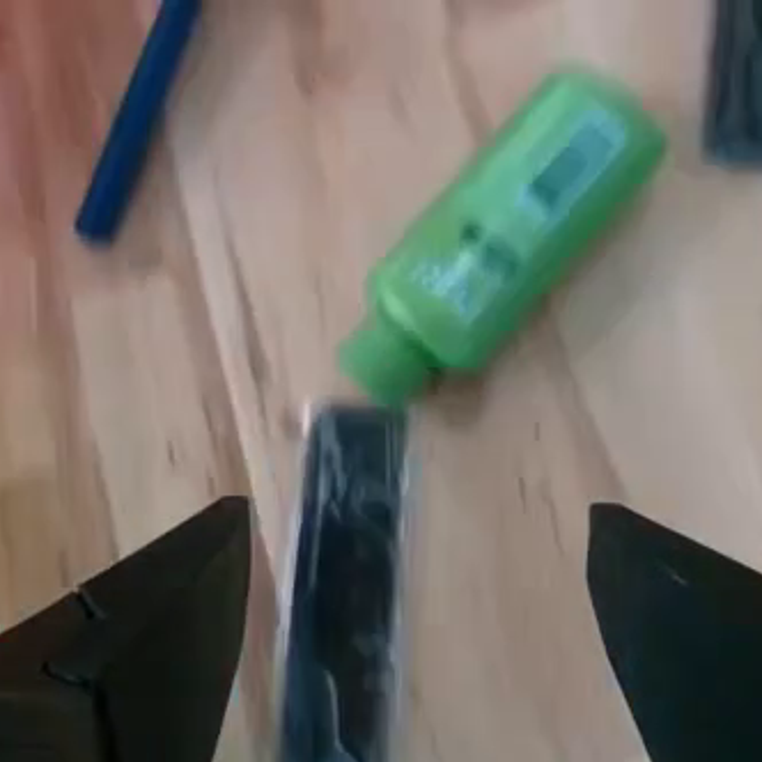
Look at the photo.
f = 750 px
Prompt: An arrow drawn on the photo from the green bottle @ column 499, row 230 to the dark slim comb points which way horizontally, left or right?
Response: Left

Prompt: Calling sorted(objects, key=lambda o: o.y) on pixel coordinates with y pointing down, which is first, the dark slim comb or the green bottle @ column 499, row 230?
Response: The green bottle

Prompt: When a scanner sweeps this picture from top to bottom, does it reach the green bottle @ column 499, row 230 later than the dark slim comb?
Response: No

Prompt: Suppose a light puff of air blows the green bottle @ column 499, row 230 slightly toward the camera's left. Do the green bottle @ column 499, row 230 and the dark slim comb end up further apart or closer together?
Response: Closer together

